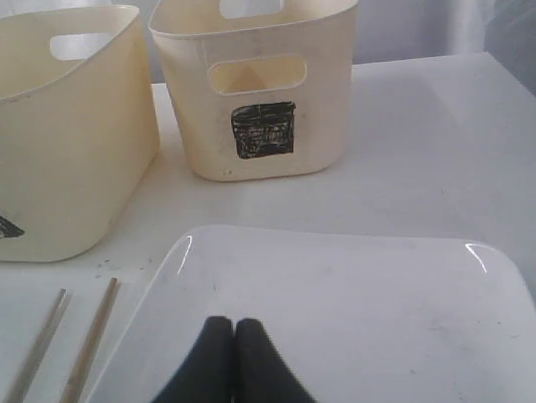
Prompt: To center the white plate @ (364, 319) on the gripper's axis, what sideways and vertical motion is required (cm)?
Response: Right by 8.7 centimetres; down by 9.9 centimetres.

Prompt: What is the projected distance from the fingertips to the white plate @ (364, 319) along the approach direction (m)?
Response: Around 0.172 metres.

